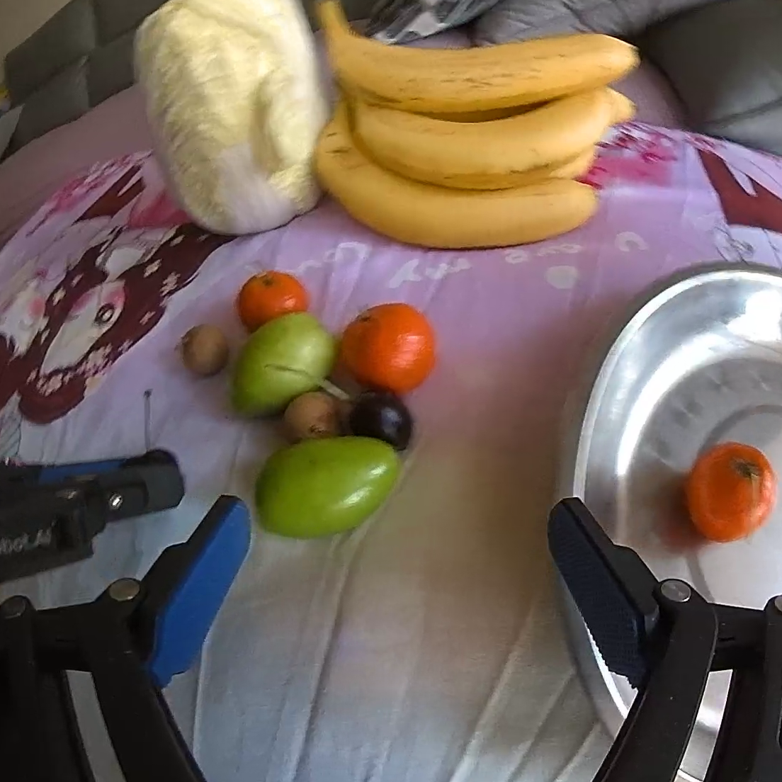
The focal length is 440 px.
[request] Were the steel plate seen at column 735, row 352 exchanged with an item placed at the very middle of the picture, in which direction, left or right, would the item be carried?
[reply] right
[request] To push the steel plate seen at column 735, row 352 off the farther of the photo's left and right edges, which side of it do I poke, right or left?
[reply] right
